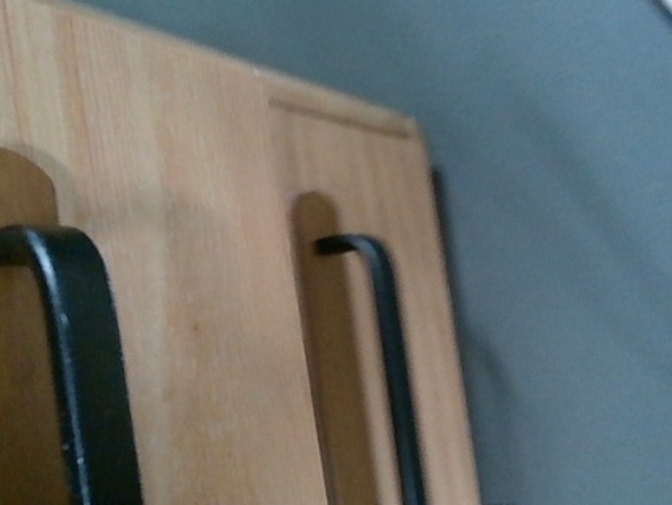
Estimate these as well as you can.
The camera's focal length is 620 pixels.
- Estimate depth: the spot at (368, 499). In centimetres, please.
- About 25.9 cm.
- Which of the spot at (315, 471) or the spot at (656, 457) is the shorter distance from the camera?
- The spot at (315, 471).
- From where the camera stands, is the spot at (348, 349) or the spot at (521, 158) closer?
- The spot at (348, 349).
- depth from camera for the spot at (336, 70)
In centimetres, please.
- About 41.3 cm.
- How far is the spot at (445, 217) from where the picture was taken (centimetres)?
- About 36.9 cm.
